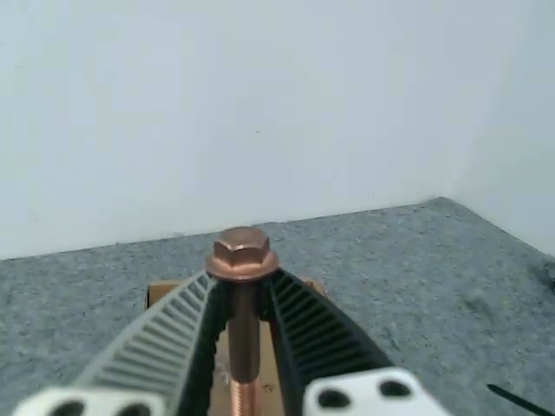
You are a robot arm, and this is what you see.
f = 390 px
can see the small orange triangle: no
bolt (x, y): (240, 261)
